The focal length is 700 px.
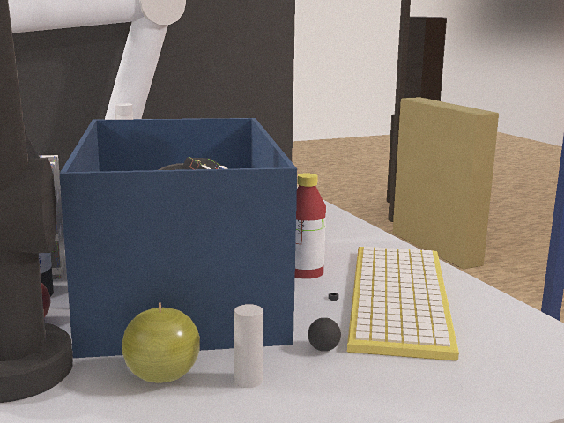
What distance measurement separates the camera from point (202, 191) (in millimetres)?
785

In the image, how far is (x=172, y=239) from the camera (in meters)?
0.795

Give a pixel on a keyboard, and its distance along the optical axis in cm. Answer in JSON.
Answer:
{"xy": [400, 306], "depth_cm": 93.9}

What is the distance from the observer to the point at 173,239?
795 mm

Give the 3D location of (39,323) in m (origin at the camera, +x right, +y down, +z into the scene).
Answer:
(-0.262, 0.121, 0.757)

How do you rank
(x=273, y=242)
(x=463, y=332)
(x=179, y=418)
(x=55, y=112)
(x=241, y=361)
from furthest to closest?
(x=55, y=112) → (x=463, y=332) → (x=273, y=242) → (x=241, y=361) → (x=179, y=418)

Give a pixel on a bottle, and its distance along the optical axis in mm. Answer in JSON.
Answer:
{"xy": [309, 228], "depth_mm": 1044}

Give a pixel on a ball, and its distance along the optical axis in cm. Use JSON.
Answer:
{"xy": [324, 334], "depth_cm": 82.1}

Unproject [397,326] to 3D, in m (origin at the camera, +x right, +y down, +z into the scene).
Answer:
(0.144, 0.143, 0.872)

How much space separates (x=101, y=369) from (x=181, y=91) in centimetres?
83.4

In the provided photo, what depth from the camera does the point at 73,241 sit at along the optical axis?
77.7 cm

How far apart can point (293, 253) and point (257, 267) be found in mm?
44

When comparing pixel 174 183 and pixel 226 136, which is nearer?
pixel 174 183

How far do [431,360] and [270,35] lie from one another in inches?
37.27

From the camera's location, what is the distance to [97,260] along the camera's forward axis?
0.788m

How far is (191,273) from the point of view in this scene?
2.658ft

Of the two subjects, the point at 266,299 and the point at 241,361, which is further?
the point at 266,299

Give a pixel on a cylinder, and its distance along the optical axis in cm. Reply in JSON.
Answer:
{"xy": [248, 345], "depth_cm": 74.4}

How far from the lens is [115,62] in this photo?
1.429 m

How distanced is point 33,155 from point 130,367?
34.7cm

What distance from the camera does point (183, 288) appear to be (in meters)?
0.814
